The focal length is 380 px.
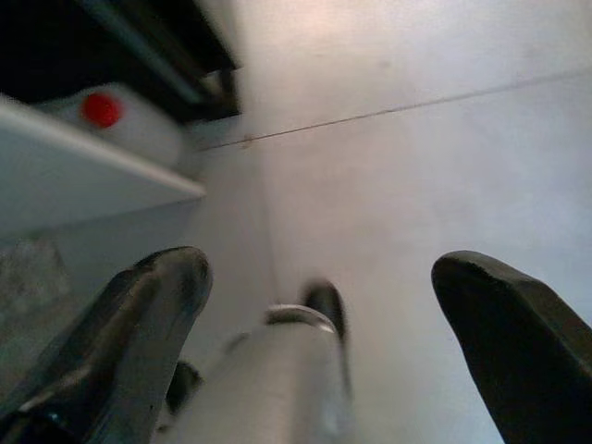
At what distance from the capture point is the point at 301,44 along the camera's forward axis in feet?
2.192

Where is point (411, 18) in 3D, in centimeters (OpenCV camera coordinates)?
(19.7, -34.3, 64.3)

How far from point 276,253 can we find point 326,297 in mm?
115

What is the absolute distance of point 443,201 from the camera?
0.615 m

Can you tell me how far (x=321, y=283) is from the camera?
63.7 cm

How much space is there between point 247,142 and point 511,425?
0.635 m

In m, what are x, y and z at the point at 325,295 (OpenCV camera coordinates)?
(0.047, 0.126, 0.616)

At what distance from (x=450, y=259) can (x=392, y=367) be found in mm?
578

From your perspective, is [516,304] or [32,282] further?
[32,282]

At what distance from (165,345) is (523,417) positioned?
0.071m

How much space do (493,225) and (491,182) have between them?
6.9 cm

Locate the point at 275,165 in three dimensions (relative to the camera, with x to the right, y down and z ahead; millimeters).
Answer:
(-37, -93, 661)

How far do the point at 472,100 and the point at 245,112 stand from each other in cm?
38.5

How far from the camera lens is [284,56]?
67.1 centimetres

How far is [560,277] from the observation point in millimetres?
584

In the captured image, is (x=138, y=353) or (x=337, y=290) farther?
(x=337, y=290)

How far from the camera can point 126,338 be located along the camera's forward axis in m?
0.062

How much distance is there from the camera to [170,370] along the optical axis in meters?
0.082

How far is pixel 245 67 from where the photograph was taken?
0.681 m

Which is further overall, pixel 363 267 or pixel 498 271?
pixel 363 267

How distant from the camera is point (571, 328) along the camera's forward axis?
63 millimetres

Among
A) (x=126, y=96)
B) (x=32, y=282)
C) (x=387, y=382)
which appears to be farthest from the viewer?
(x=32, y=282)

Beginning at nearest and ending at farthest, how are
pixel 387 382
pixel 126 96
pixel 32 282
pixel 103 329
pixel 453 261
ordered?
pixel 103 329, pixel 453 261, pixel 126 96, pixel 387 382, pixel 32 282
